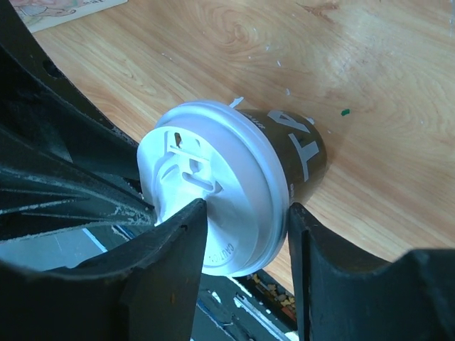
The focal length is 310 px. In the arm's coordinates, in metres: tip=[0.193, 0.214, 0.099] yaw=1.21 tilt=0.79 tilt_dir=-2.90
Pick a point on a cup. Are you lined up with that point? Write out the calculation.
Cup: at (302, 149)
Where the gripper would land if lowered straight down: (247, 205)
Error right in the picture ≈ 0.010 m
Error up in the picture ≈ 0.022 m
Picture right, in the arm's axes = (cos(yaw), sin(yaw)) = (cos(1.21), sin(1.21)) = (0.353, 0.936)
Picture up, in the arm's axes = (-sin(yaw), cos(yaw)) = (-0.936, 0.353)
Move = error right · picture right + error up · picture up = 0.010 · (0.353, 0.936) + 0.022 · (-0.936, 0.353) = (-0.017, 0.017) m
Target = tip + move = (0.193, 0.214) + (-0.017, 0.017) = (0.176, 0.231) m
Distance to move = √((-0.017)² + 0.017²) = 0.024 m
Lined up (within 0.02 m)? 0.024 ≥ 0.02, so no
